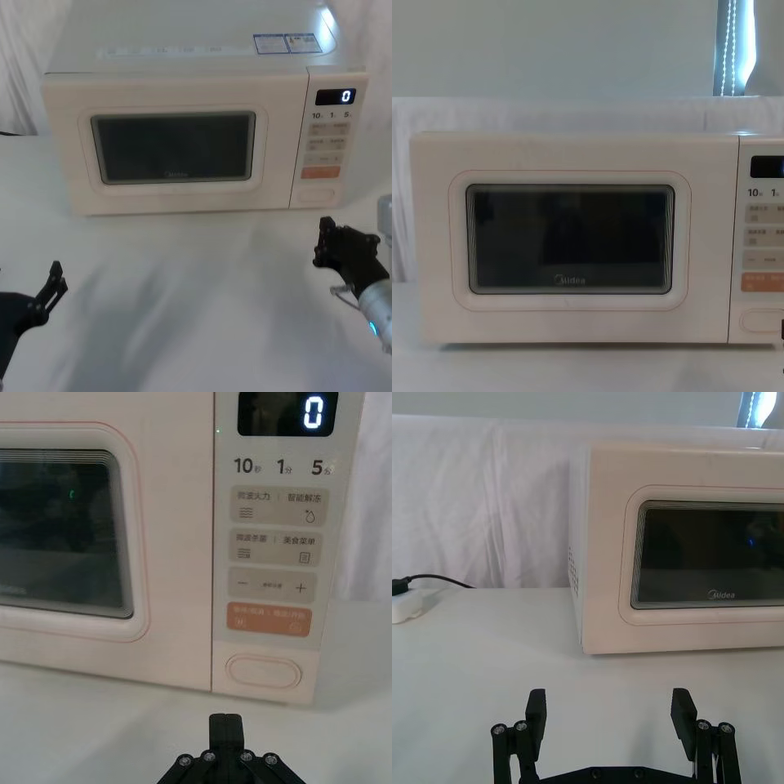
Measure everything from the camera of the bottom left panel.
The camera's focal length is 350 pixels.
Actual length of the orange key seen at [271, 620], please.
I make the orange key seen at [271, 620] about 5.8 cm.
